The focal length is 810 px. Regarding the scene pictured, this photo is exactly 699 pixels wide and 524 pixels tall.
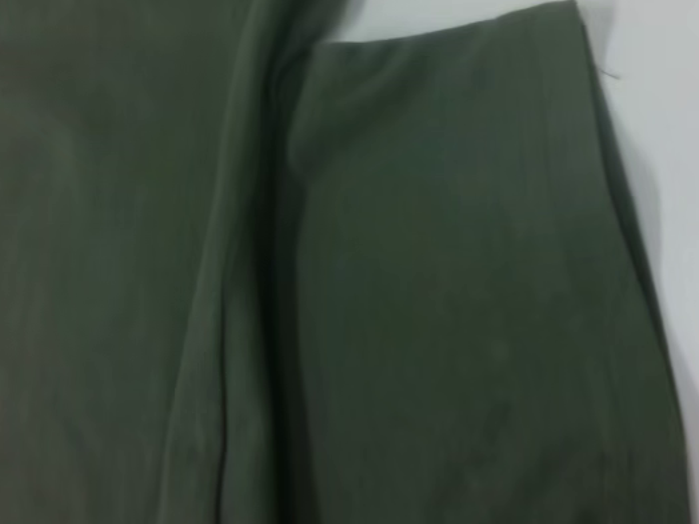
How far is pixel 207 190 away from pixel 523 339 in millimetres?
116

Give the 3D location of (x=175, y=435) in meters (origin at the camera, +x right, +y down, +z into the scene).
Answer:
(-0.052, 0.052, 0.245)

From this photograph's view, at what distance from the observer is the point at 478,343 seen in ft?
0.707

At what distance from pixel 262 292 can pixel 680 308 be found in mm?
118

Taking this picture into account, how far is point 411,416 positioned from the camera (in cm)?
22.0

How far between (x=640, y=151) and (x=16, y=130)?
22.8 centimetres

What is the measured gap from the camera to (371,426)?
0.736ft

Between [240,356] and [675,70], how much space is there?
0.468ft

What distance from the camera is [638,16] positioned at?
218mm

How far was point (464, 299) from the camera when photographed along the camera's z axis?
220 mm

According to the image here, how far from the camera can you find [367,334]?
0.231 metres

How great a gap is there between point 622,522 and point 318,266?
0.108 metres

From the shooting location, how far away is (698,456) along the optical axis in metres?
0.189

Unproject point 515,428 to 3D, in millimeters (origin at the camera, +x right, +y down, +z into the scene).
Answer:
(42, 43, 207)

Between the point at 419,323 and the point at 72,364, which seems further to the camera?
the point at 72,364

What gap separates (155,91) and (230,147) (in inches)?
2.07

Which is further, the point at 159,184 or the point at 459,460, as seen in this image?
the point at 159,184

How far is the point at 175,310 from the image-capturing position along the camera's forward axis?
0.260 m

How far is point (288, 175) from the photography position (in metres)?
0.251

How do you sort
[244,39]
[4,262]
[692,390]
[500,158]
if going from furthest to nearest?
[4,262] > [244,39] > [500,158] > [692,390]

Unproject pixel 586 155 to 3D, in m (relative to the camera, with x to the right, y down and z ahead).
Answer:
(0.062, -0.028, 0.211)

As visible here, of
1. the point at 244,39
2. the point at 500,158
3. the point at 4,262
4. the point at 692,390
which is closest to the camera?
the point at 692,390

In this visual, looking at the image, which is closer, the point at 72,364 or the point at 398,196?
the point at 398,196
